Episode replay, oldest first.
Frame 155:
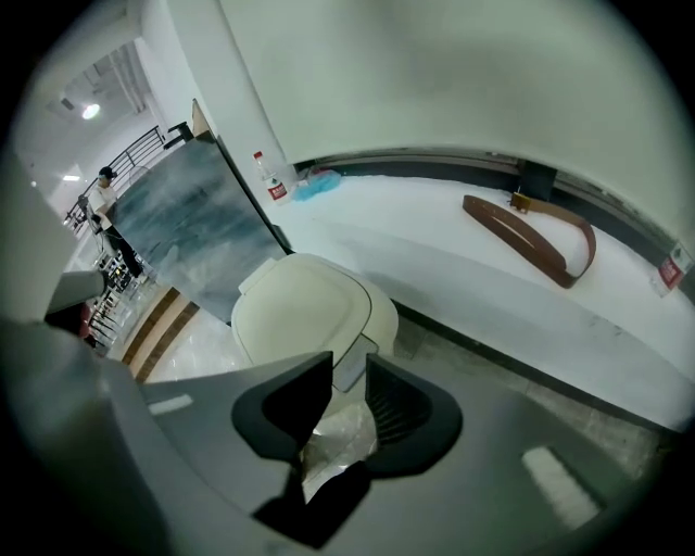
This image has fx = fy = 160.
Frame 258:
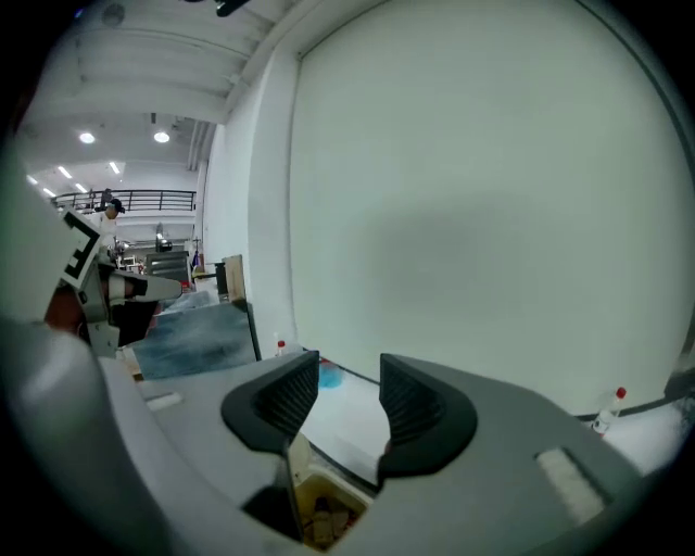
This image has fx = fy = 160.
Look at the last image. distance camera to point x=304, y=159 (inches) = 26
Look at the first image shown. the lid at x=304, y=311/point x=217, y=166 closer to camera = lid at x=304, y=311
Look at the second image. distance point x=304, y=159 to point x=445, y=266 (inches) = 29
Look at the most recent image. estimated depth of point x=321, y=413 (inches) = 20
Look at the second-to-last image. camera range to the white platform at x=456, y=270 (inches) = 11
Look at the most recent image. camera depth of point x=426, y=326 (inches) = 16
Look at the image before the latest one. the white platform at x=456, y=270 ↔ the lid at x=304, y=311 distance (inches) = 10
